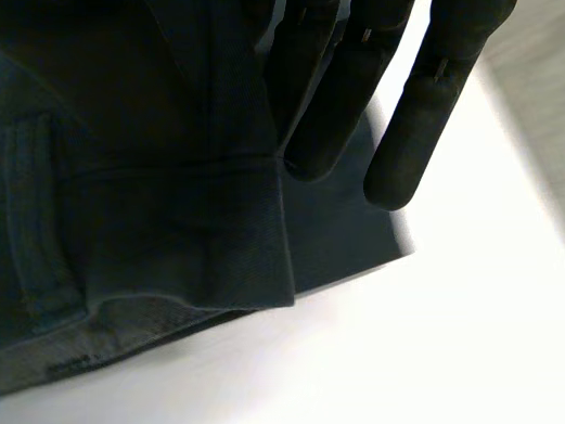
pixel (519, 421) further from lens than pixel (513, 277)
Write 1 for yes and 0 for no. 0
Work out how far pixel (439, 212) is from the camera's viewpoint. About 37.3 centimeters.
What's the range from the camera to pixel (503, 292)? About 39.2 centimeters.
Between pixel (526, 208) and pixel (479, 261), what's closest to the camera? Pixel (479, 261).
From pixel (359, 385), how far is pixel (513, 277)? About 23.7 centimeters.
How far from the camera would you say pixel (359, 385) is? About 25.4 centimeters.
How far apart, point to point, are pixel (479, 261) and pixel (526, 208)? About 15.9 centimeters.
